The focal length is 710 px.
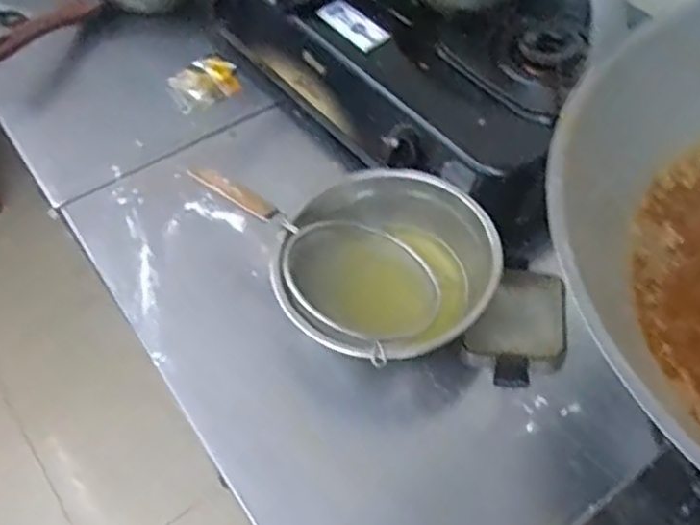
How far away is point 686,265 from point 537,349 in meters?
0.217

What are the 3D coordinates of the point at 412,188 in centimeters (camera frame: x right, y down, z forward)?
(6.6, -7.8, 75.2)

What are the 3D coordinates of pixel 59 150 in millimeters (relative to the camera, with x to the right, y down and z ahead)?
(-364, -140, 916)

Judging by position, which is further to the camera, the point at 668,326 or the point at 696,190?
the point at 696,190

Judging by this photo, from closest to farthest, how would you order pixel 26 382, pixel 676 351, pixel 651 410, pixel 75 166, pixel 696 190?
1. pixel 651 410
2. pixel 676 351
3. pixel 696 190
4. pixel 75 166
5. pixel 26 382

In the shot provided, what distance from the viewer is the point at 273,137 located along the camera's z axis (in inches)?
36.29

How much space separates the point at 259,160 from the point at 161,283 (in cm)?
21.4

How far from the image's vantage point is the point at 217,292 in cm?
77.7

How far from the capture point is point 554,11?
80.8cm

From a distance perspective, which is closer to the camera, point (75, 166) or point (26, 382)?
point (75, 166)

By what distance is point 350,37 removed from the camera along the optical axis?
0.851 meters

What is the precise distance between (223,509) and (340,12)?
106.8cm

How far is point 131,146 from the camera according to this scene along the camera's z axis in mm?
907

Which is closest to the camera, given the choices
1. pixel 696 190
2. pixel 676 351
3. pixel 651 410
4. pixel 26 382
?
pixel 651 410

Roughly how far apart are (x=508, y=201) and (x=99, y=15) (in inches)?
26.50

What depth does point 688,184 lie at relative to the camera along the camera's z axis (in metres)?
0.555

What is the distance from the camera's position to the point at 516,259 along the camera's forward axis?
0.746m

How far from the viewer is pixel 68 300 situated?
2.055 metres

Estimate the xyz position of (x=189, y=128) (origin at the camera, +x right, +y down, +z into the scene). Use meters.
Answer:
(-0.204, -0.171, 0.924)

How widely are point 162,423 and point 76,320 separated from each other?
0.384m

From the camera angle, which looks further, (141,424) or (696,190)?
(141,424)

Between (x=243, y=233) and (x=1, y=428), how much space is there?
1.558 meters

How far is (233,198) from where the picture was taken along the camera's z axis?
28.81 inches
